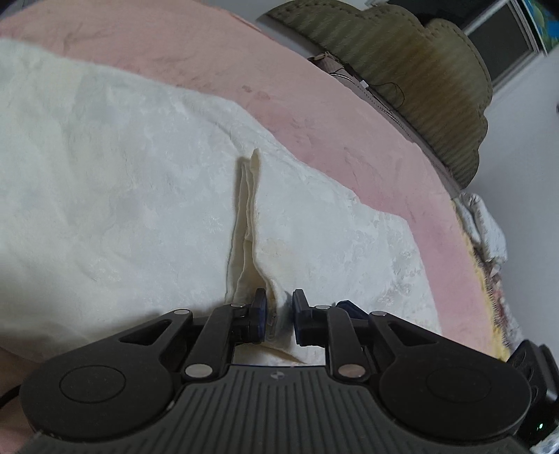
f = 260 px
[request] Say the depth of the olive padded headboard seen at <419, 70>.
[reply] 116.3 centimeters.
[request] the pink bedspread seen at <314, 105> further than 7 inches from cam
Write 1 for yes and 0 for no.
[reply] 1
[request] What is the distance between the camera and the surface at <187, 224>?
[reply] About 16.2 centimeters from the camera.
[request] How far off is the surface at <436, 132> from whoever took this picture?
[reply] The surface at <436, 132> sits about 155.2 centimeters away.
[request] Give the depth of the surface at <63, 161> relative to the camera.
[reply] 11.8 centimeters from the camera.
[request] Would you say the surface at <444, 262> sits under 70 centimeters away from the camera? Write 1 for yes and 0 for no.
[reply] 1
